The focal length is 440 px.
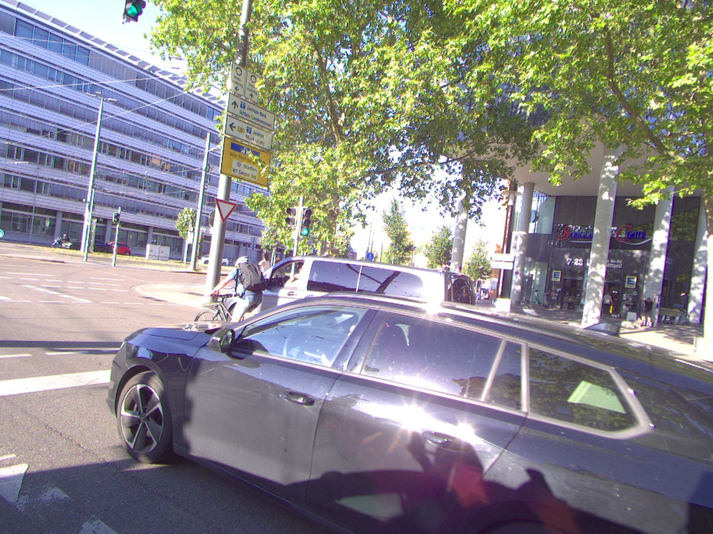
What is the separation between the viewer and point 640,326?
26.2 metres

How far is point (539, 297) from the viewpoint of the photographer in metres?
36.9

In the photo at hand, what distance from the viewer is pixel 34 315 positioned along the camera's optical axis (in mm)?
8634

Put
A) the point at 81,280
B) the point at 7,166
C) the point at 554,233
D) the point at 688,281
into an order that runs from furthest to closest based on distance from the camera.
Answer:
the point at 7,166 → the point at 554,233 → the point at 688,281 → the point at 81,280

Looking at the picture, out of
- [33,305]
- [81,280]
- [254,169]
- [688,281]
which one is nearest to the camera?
[33,305]

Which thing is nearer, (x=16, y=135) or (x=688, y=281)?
(x=688, y=281)

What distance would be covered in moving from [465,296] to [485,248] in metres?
48.4

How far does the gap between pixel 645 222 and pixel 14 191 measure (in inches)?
2749

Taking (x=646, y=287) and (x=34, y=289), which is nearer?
(x=34, y=289)

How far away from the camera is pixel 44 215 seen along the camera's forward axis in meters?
54.0

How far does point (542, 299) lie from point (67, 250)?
43.7 m

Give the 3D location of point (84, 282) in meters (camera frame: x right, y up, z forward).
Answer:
(-10.37, -0.58, 16.73)

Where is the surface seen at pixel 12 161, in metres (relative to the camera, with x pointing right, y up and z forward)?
(-39.11, 11.52, 50.26)

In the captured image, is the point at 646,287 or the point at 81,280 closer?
the point at 81,280

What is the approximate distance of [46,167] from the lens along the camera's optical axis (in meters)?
53.0

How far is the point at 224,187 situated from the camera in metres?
74.7

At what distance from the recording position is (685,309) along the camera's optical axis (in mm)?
32875

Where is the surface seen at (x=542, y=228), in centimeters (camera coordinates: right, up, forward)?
(1690, 340, 4011)

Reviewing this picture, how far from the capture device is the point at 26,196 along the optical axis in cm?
5145

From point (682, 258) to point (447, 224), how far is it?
1998 cm

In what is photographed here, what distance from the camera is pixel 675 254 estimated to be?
3352 centimetres

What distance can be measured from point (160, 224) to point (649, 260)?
60474 mm

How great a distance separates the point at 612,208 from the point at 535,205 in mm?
18158
